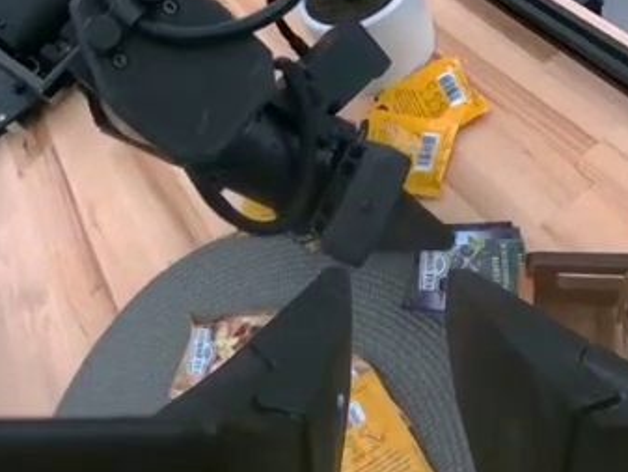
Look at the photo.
- Left of the end effector or right of it, where's the yellow packet located at (435, 94)?
- Right
- In gripper-forward terms, how far away is the yellow packet located at (435, 94) from the tips? Answer in cm.
- About 35.8 cm
- How far from the tips of my gripper is the plant pot located at (397, 25)? Answer in cm.
- About 35.9 cm
